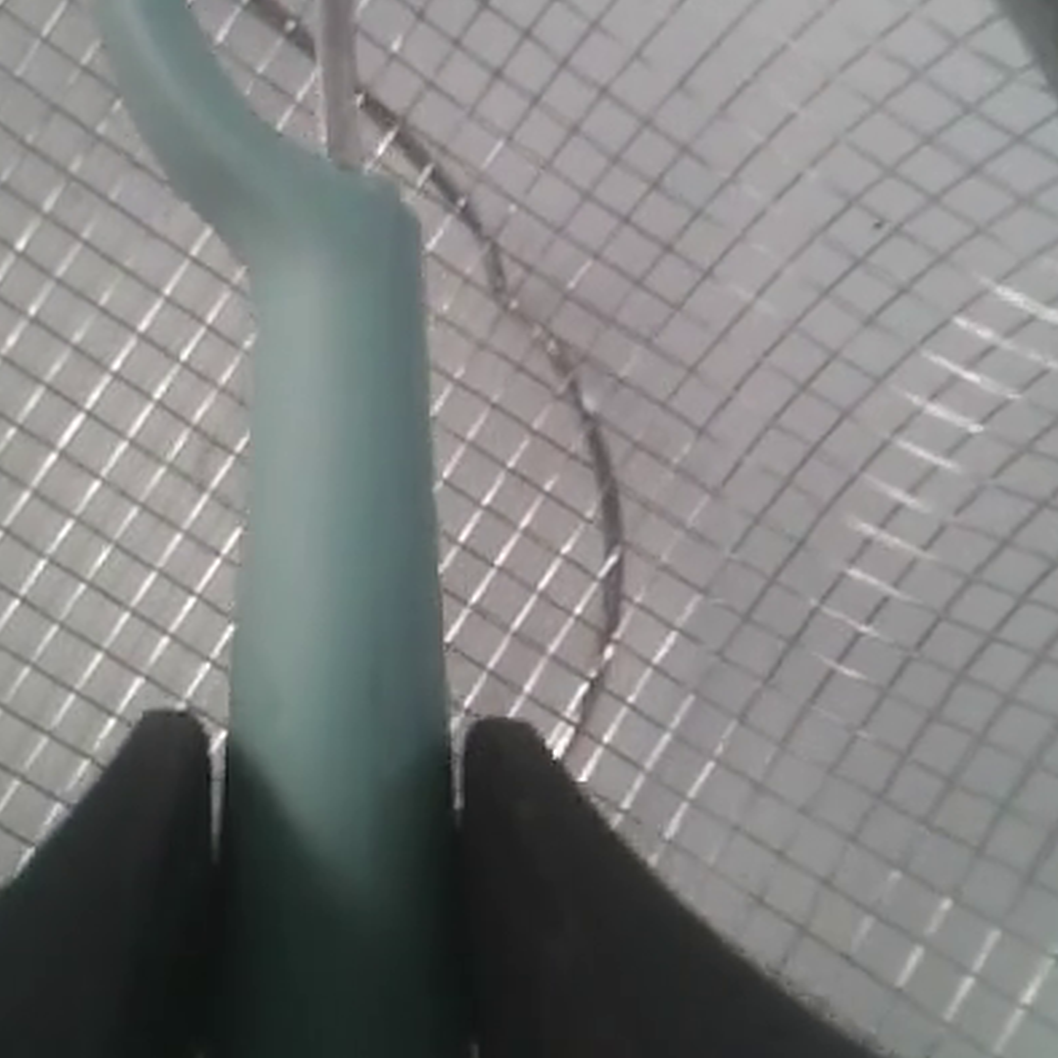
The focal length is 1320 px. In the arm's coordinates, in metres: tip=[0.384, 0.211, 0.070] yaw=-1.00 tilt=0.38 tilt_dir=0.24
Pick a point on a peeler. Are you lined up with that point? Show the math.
Peeler: pixel (323, 417)
Spot straight below the gripper: (328, 818)
Gap right in the image ≈ -0.003 m
Gap up in the image ≈ 0.035 m
Image right, in the arm's axes = (cos(yaw), sin(yaw)) = (cos(-1.00), sin(-1.00)) = (0.540, -0.841)
Image up, in the arm's axes = (-sin(yaw), cos(yaw)) = (0.841, 0.540)
Move = gap right × image right + gap up × image up = -0.003 × (0.540, -0.841) + 0.035 × (0.841, 0.540) = (0.028, 0.021) m
Goal = tip + move = (0.384, 0.211) + (0.028, 0.021) = (0.412, 0.232) m
Length of the move = √(0.028² + 0.021²) = 0.035 m
Lined up (within 0.02 m)? 0.035 ≥ 0.02, so no
